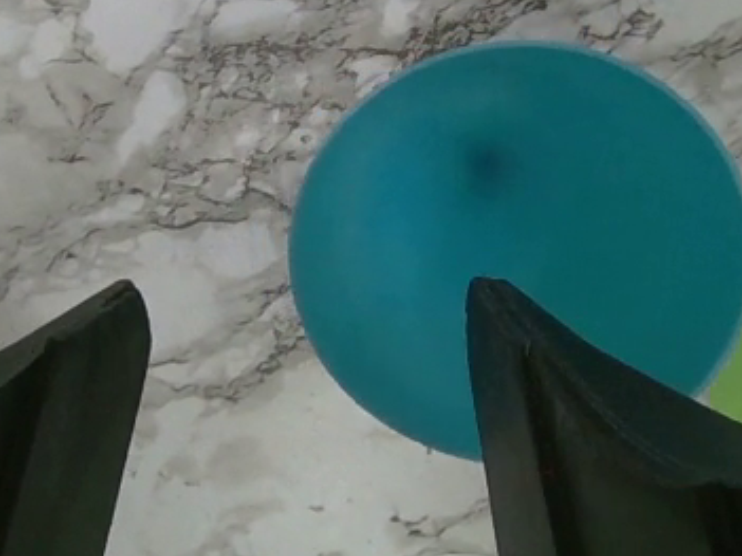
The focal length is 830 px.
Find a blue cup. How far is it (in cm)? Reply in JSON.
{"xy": [542, 168], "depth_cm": 22.8}
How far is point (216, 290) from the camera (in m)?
0.336
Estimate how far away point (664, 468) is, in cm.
6.6
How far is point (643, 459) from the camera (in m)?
0.070
